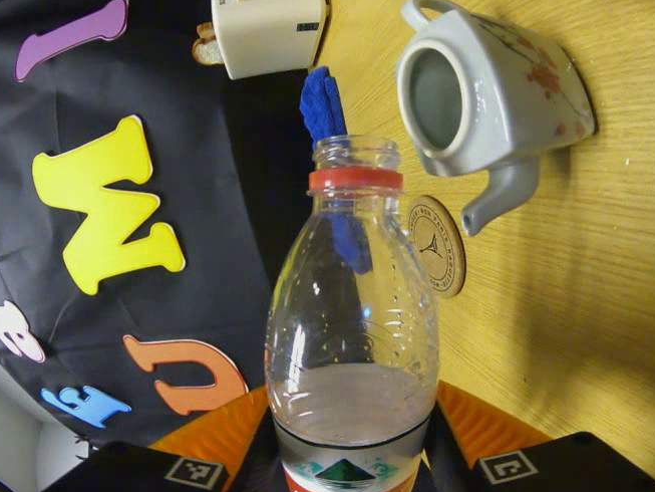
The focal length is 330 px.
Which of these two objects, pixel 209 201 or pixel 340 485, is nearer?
pixel 340 485

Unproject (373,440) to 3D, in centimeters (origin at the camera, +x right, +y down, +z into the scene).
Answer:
(1.3, 6.8, 8.1)

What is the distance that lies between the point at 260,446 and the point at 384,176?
10.8 centimetres

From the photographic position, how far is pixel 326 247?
0.298 feet

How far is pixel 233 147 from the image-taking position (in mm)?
509

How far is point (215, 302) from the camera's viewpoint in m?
0.593

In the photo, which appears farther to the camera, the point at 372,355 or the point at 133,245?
the point at 133,245

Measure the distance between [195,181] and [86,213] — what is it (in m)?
0.262

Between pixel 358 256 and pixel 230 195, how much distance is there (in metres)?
0.491

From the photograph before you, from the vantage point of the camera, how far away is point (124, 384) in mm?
655

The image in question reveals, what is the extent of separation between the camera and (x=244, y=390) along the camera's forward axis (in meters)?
0.648

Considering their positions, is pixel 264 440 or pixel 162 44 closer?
pixel 264 440

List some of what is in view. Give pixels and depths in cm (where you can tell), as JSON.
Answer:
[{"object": "round coaster", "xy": [438, 244]}, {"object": "clear water bottle", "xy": [351, 306]}, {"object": "teapot", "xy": [507, 95], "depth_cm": 6.8}]

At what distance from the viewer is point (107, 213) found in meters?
0.515

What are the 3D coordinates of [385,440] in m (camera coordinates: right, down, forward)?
(0.017, 0.070, 0.082)

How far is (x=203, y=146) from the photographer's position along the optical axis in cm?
50.2

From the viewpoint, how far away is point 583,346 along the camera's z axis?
0.121 meters

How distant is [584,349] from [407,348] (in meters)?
0.121
